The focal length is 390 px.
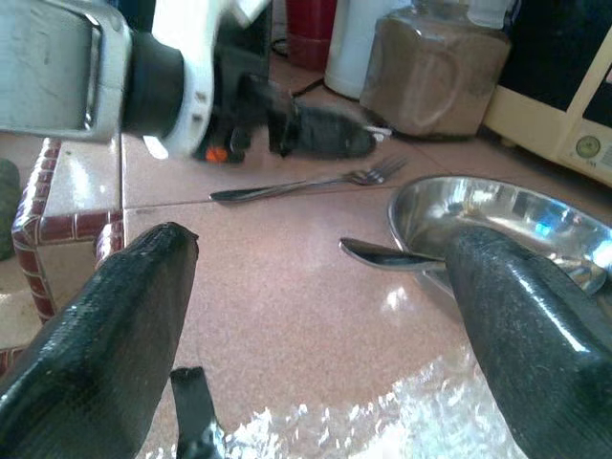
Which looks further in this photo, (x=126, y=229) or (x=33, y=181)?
(x=33, y=181)

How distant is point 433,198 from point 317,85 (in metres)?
0.349

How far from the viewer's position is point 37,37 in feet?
0.425

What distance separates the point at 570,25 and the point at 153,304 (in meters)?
0.426

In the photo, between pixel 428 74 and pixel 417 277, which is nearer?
pixel 417 277

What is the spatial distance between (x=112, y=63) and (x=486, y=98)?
380 mm

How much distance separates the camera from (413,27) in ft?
1.205

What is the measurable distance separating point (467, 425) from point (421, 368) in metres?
0.056

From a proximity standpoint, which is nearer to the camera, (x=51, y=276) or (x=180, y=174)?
(x=51, y=276)

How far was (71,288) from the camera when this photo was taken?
25.5 cm

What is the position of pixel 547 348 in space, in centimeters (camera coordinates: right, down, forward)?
(3.9, 2.0, 6.1)

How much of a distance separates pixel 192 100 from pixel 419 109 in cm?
28.4

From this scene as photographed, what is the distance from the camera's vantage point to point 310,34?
598mm

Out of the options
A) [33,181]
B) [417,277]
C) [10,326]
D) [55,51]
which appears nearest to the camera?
[55,51]

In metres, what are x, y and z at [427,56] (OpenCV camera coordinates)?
(0.117, -0.161, 0.364)

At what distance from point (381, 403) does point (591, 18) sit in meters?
0.374

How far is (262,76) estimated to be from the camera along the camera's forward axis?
0.198 meters

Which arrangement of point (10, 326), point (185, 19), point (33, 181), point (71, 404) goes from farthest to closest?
1. point (10, 326)
2. point (33, 181)
3. point (185, 19)
4. point (71, 404)

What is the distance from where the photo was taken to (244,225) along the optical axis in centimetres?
25.7

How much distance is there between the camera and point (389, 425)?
128mm

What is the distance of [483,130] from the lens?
443 millimetres

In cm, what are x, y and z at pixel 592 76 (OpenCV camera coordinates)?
(25.0, -12.8, 32.8)

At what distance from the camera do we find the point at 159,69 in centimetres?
16.4
